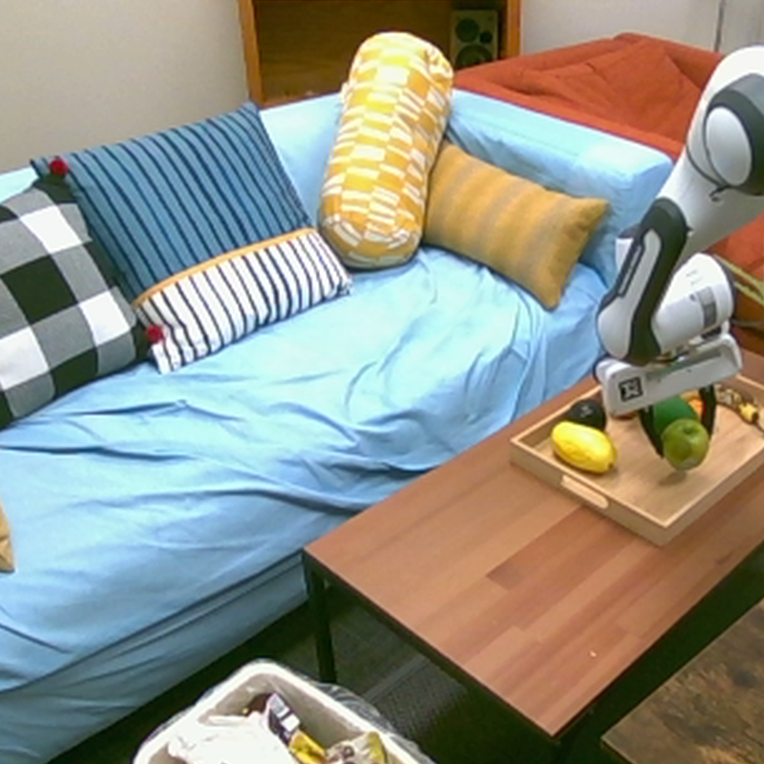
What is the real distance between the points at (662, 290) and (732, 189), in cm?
14.5
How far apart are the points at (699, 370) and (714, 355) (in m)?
0.029
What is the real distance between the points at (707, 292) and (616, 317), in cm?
11.7
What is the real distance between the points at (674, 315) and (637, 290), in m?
0.073
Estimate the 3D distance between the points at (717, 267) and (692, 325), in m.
0.081
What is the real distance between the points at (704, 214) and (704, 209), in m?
0.005
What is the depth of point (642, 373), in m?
1.379
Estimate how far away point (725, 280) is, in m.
1.227
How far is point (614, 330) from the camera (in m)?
1.211
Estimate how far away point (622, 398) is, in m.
1.392
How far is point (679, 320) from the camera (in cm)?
120.5
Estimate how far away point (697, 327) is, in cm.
122.5
